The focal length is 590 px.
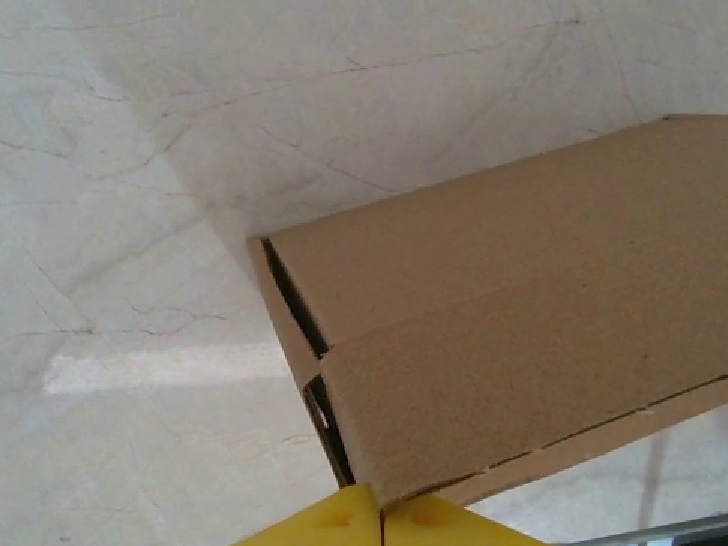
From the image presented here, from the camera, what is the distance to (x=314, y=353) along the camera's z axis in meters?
0.122

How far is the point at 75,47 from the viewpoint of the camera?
20.6cm

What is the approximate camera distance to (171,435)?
10.00 inches

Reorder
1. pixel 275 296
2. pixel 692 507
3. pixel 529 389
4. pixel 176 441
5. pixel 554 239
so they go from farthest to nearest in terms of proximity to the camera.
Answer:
pixel 692 507, pixel 176 441, pixel 275 296, pixel 554 239, pixel 529 389

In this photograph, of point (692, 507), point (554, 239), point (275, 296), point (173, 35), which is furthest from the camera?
point (692, 507)

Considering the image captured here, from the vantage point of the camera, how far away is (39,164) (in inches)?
8.36

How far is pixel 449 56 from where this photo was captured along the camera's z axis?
0.787ft

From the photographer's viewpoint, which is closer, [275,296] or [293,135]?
[275,296]

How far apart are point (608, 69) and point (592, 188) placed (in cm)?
10.6

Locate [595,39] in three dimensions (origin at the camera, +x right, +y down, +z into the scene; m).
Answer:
(0.100, -0.100, 0.254)

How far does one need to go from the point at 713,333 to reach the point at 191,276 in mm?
191

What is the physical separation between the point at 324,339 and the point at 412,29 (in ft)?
0.519

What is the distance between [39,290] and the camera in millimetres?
224

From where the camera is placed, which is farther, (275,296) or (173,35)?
(173,35)

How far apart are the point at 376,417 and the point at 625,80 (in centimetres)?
23.5

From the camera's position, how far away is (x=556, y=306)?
110 mm

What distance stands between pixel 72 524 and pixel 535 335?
0.783 feet

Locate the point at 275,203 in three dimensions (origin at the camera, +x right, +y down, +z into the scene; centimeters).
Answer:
(-3.5, -2.8, 23.8)

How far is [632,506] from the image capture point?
34.4cm

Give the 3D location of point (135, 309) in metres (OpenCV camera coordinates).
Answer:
(-0.090, 0.015, 0.235)

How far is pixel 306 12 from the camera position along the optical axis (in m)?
0.222

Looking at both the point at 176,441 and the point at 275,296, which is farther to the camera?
the point at 176,441
